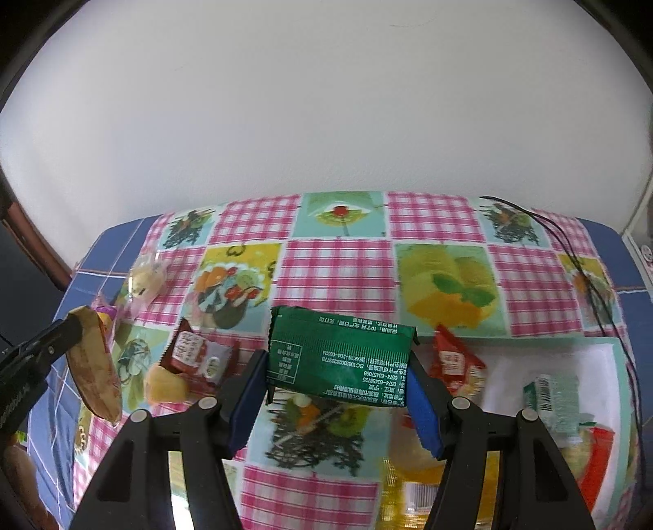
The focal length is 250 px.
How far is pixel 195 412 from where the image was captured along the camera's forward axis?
6.8 cm

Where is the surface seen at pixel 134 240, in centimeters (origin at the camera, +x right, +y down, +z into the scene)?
(-39.4, -9.4, 38.1)

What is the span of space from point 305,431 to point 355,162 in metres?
0.328

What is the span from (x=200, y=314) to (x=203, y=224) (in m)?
0.163

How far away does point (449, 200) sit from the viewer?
0.313 metres

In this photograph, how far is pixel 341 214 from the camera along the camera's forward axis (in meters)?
0.314

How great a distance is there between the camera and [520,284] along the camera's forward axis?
0.227 m

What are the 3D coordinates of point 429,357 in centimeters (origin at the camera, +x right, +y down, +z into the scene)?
(8.5, 6.1, 19.9)

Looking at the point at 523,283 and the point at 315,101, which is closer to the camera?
the point at 523,283

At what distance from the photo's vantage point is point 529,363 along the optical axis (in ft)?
0.588

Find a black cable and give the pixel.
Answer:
(588, 277)

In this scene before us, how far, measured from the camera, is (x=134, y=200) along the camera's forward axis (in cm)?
39.5

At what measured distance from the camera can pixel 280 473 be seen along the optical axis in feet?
0.535

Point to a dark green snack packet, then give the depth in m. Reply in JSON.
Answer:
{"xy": [339, 351], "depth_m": 0.110}

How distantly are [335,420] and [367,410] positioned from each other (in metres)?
0.027

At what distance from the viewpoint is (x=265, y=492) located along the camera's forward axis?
15.3 centimetres

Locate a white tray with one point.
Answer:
(600, 355)

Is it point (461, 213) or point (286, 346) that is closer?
point (286, 346)

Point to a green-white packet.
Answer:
(555, 400)

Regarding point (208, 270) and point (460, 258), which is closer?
point (460, 258)

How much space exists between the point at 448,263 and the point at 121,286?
0.482 meters

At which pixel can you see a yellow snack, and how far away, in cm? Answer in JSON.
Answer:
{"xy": [163, 385], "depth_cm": 18.4}
